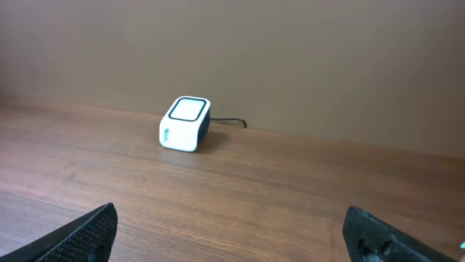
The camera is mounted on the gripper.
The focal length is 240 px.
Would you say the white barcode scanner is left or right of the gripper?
Left, I think.
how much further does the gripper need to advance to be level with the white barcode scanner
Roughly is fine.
Roughly 0.39 meters ahead of the tips.
